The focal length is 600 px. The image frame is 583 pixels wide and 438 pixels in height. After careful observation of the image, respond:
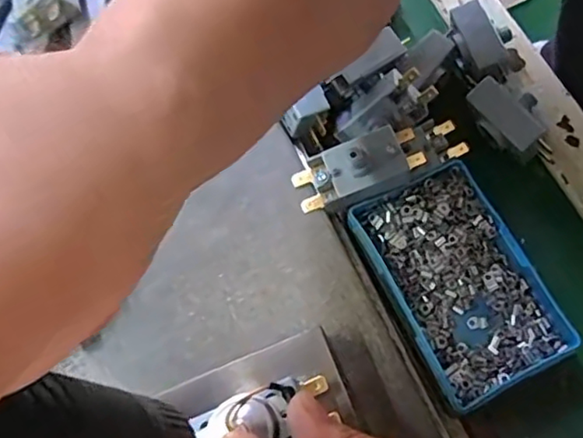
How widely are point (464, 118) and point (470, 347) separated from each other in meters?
0.133

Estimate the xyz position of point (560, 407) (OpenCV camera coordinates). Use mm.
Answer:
(134, 94, 286)

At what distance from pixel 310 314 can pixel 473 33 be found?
0.189 metres

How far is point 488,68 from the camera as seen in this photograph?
331 mm

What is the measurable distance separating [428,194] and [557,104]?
0.105 meters

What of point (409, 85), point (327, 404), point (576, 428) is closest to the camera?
point (327, 404)

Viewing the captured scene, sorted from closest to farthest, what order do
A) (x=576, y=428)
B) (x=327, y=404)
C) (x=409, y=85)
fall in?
1. (x=327, y=404)
2. (x=576, y=428)
3. (x=409, y=85)

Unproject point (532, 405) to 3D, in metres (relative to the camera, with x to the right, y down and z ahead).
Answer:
(0.121, 0.094, 0.290)

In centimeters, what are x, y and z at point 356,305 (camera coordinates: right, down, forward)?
(3.2, 4.1, 28.9)

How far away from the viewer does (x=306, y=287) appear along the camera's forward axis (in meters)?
0.296

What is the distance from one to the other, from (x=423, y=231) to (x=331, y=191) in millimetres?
54

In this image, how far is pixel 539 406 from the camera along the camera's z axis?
0.949ft

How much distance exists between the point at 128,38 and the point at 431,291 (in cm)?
22.0

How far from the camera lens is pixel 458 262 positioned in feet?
1.019

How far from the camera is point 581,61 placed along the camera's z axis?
32.5 centimetres

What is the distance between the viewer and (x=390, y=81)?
32.1cm

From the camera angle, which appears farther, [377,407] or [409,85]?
[409,85]

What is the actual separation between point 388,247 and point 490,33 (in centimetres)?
14.2

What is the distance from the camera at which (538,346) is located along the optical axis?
0.287 m

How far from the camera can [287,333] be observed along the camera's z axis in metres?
0.286

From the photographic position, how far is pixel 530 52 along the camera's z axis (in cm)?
35.6

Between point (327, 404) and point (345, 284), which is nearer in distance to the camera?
point (327, 404)

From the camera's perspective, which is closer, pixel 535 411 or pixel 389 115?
pixel 535 411
